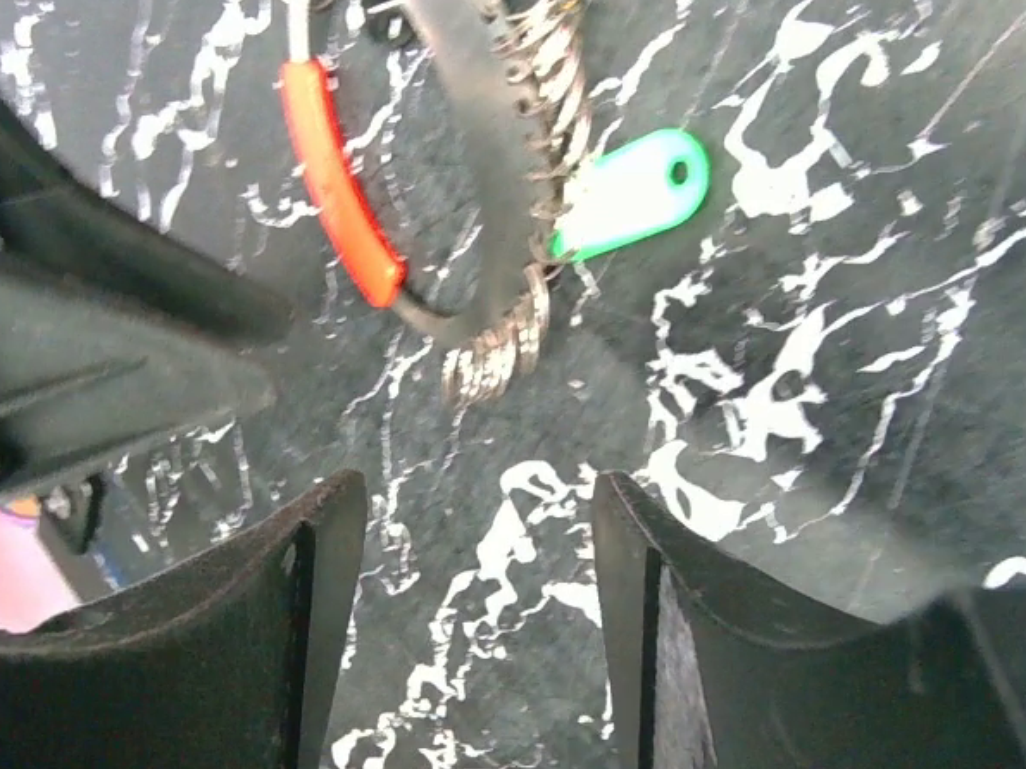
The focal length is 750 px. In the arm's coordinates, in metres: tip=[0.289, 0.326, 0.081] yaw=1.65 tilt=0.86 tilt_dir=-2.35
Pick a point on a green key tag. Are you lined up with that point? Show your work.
Green key tag: at (647, 183)
Going straight down, the gripper lands at: (629, 412)
Offset right in the picture ~ 0.006 m
Offset up in the picture ~ 0.059 m
Picture right, in the arm's axes = (cos(yaw), sin(yaw)) = (cos(1.65), sin(1.65)) = (-0.079, 0.997)
Picture up, in the arm's axes = (-sin(yaw), cos(yaw)) = (-0.997, -0.079)
Move = offset right * picture right + offset up * picture up = 0.006 * (-0.079, 0.997) + 0.059 * (-0.997, -0.079) = (-0.059, 0.001) m
Goal = tip + move = (0.289, 0.326) + (-0.059, 0.001) = (0.230, 0.327) m
Length of the move = sqrt((-0.059)**2 + 0.001**2) = 0.059 m
Lined up (within 0.02 m)? 0.059 >= 0.02, so no
